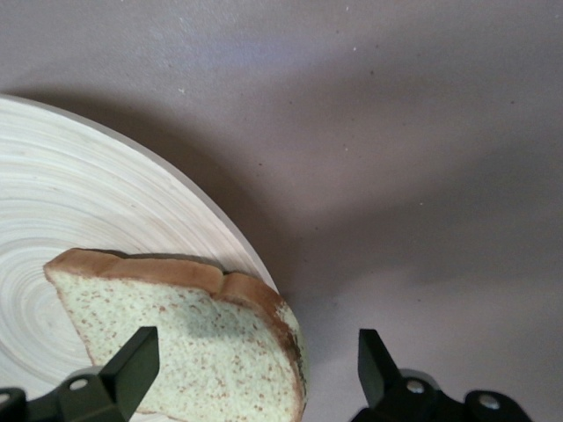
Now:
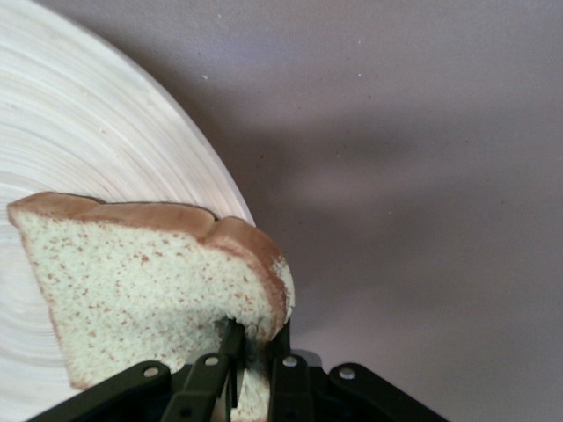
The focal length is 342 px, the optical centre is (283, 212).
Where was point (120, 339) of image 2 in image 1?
hidden
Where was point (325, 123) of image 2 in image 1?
[324, 114]
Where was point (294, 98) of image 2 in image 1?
[282, 93]
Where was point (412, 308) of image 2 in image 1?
[467, 306]
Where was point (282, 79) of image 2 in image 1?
[265, 74]
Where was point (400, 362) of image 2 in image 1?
[462, 364]
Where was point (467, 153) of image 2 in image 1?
[516, 116]
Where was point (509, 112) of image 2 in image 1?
out of view
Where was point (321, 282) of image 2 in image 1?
[352, 288]
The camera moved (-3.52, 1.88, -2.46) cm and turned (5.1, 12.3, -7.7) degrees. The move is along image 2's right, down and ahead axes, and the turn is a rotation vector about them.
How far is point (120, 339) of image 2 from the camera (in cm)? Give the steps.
In image 1: hidden, so can't triangulate
Depth ≈ 16.3 cm
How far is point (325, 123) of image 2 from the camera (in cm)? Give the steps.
In image 1: (324, 114)
Lens distortion: small
Corrected for the turn = (324, 114) rotated by (-5.1, -12.3, 7.7) degrees = (261, 148)
Shift in x = 261 − 325 = -64 px
Pixels from centre = 261 − 283 = -22 px
Depth = (focal length × move right − pixels from centre × move ahead) ÷ shift = (342 × (-3.52) − (-22) × (-2.46)) ÷ (-64) = (-1203.84 − 54.12) ÷ (-64) = -1257.96 ÷ (-64) = 19.7 cm
